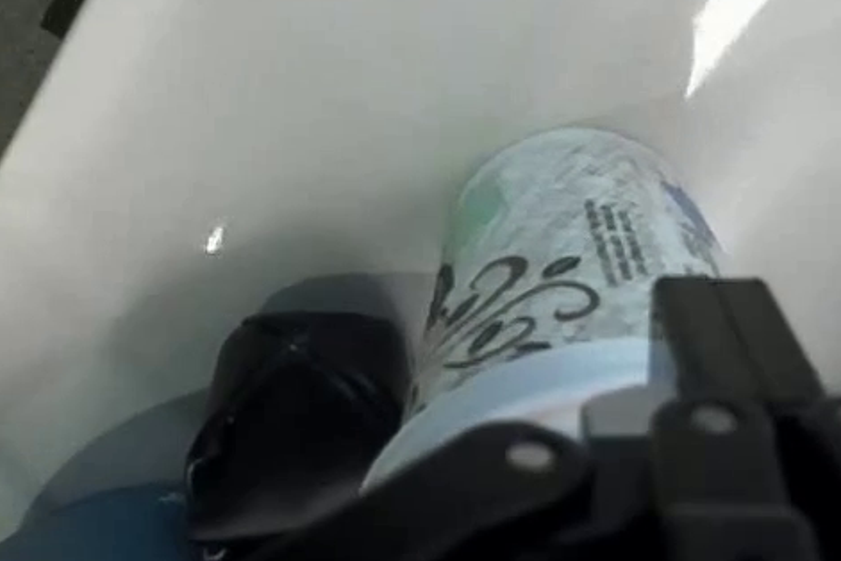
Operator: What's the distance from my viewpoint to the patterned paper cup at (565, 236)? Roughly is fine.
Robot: ~0.24 meters
